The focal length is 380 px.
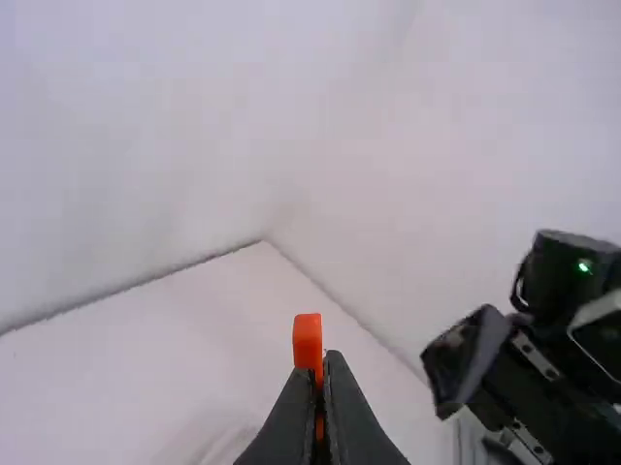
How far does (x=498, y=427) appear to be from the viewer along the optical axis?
10.08 inches

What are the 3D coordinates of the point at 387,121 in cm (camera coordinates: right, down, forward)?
(16.6, -27.8, 91.7)

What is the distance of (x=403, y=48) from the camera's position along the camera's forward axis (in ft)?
2.89

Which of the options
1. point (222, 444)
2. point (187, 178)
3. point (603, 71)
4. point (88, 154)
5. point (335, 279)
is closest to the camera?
point (88, 154)

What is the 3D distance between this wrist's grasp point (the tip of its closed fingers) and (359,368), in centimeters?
80.7

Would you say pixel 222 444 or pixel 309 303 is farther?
pixel 309 303

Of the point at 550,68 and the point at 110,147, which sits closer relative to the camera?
the point at 110,147

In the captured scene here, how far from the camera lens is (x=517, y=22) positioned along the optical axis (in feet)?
2.62

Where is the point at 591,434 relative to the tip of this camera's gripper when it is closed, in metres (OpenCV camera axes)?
(0.165, 0.086, 0.133)

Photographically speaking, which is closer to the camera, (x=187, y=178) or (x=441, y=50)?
(x=187, y=178)

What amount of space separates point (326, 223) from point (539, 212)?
50.1 centimetres

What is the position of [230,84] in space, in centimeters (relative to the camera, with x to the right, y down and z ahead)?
(-11.9, -20.4, 50.7)

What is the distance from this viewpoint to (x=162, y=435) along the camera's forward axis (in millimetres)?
464

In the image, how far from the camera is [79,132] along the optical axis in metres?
0.36

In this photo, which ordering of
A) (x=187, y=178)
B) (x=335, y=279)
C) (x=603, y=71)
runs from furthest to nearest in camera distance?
(x=335, y=279)
(x=603, y=71)
(x=187, y=178)

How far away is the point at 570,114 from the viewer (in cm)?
79.3

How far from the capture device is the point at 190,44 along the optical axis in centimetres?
40.5

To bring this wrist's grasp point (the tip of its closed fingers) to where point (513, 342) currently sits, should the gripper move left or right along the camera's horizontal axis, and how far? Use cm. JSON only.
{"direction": "right", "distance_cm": 13.0}

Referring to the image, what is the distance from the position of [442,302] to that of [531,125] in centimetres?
45.1

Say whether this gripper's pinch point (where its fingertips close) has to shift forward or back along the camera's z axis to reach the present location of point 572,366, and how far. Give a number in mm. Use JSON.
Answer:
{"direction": "forward", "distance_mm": 145}

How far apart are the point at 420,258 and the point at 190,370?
23.56 inches

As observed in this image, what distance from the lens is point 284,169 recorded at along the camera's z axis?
85.9 centimetres

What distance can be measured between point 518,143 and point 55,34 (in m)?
0.84

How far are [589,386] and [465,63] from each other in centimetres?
79.3

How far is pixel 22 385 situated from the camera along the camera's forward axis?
415mm

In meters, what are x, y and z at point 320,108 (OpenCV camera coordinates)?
(0.004, -0.270, 0.802)

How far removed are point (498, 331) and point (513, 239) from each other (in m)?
0.72
